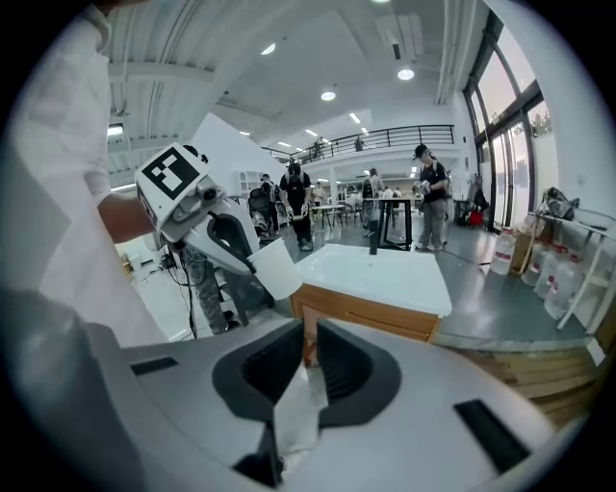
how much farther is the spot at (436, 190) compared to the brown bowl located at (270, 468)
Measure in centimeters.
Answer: Not in this picture.
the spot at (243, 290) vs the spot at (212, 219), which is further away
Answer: spot at (243, 290)
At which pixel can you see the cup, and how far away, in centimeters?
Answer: (278, 269), 20.8 cm
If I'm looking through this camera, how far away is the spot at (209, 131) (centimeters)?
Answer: 260.2
